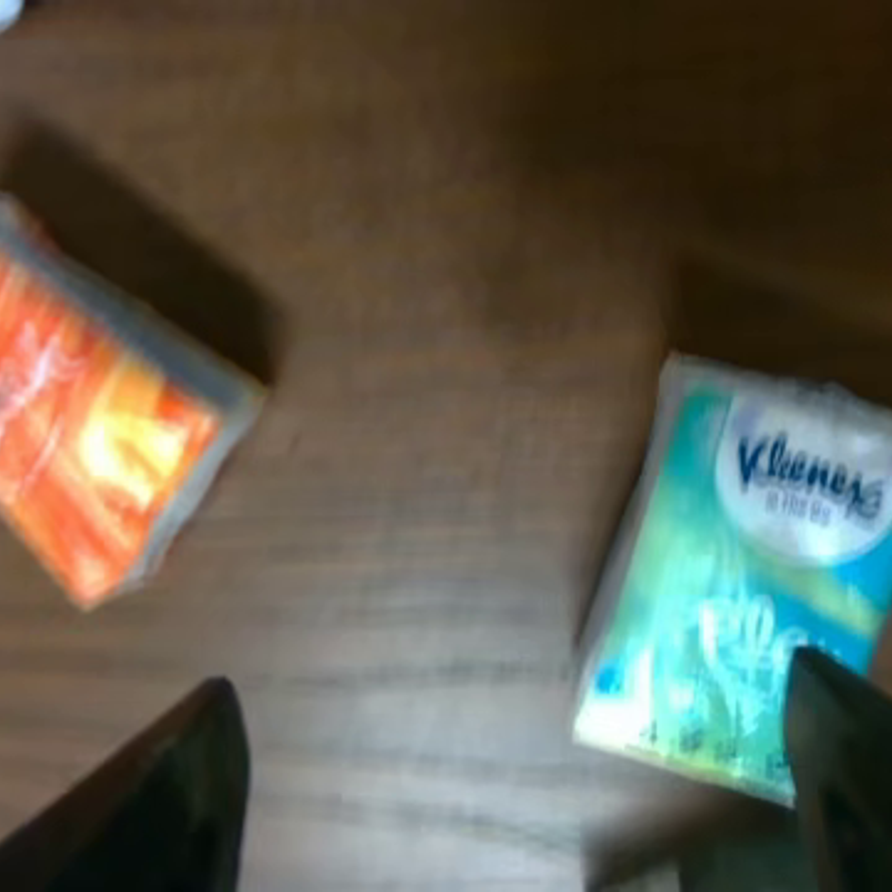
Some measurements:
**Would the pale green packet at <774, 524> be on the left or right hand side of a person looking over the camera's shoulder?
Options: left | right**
right

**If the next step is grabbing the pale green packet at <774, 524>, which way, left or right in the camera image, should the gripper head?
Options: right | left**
right

